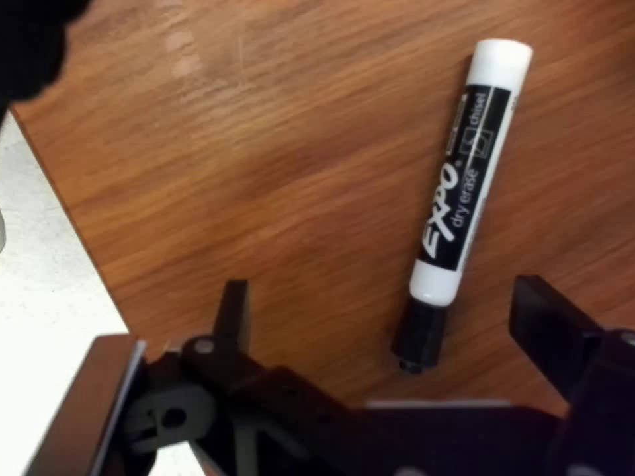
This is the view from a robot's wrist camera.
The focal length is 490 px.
The surface at (363, 362) is at a depth of 20.4 cm.
The surface at (211, 371) appears at a camera distance of 10.5 cm.
The depth of the surface at (31, 207) is 96.7 cm.
